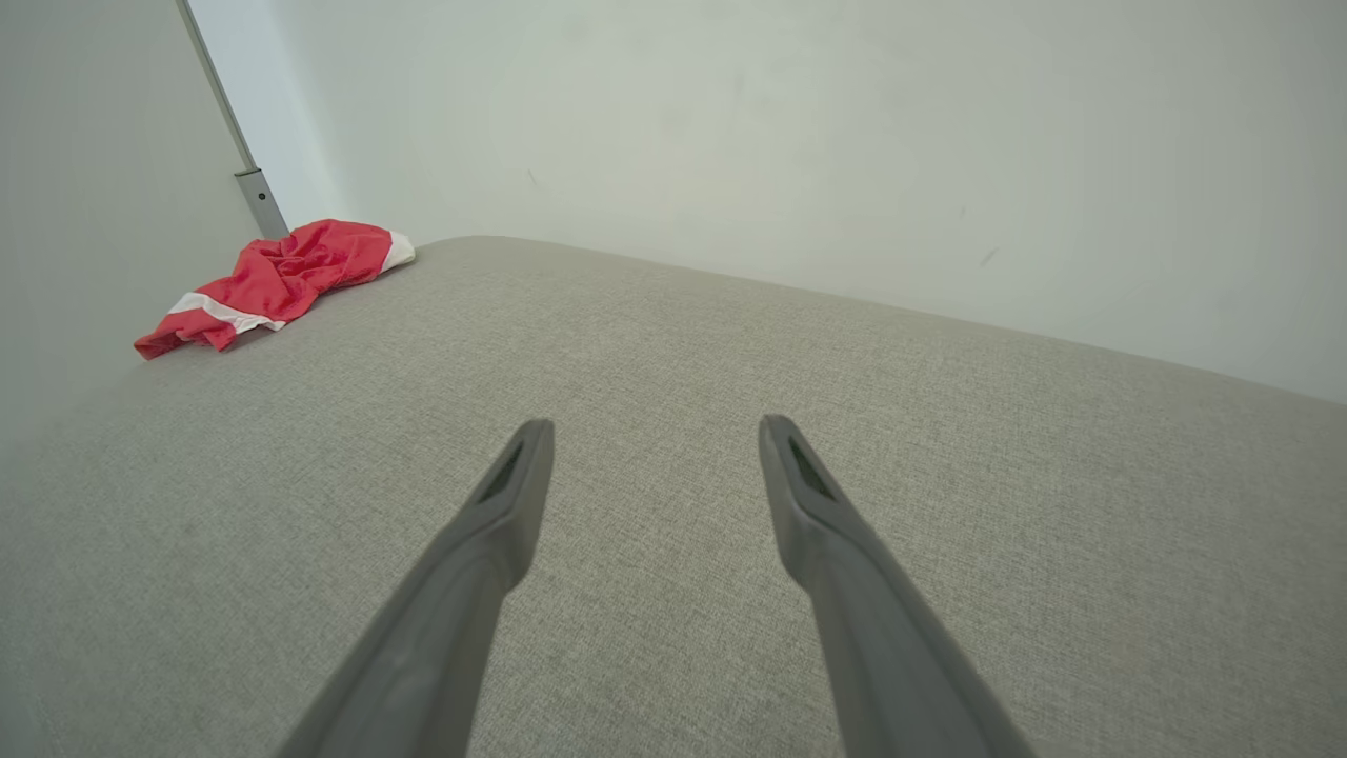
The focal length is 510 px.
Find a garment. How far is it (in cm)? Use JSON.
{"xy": [279, 282], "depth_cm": 42.5}
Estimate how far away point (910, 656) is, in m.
0.061
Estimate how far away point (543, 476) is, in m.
0.097
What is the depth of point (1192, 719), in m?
0.140
